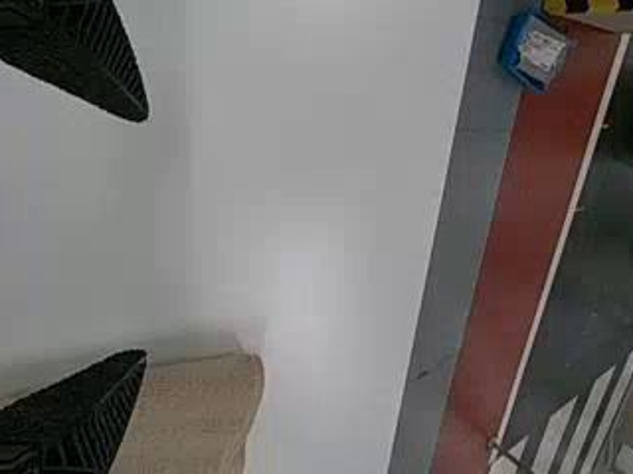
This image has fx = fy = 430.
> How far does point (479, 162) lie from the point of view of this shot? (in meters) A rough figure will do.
1.87
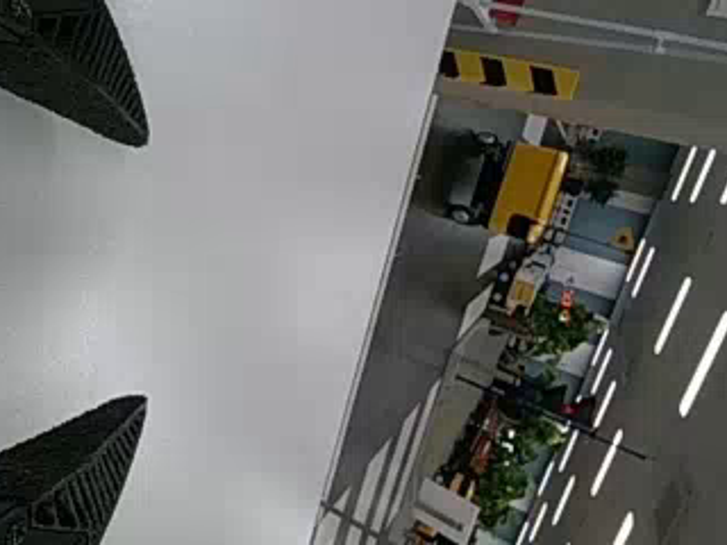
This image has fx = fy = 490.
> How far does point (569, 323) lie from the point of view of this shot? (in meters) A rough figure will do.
8.92
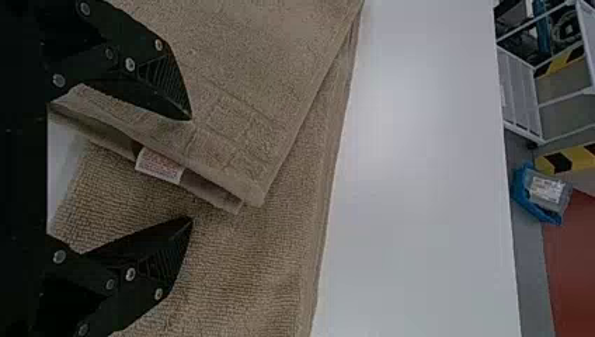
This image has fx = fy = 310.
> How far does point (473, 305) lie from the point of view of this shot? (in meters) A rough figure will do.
0.28
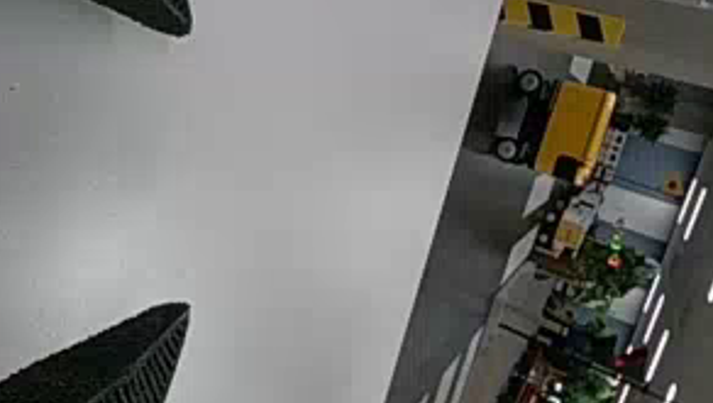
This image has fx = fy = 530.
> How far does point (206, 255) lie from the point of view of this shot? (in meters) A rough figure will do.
0.26
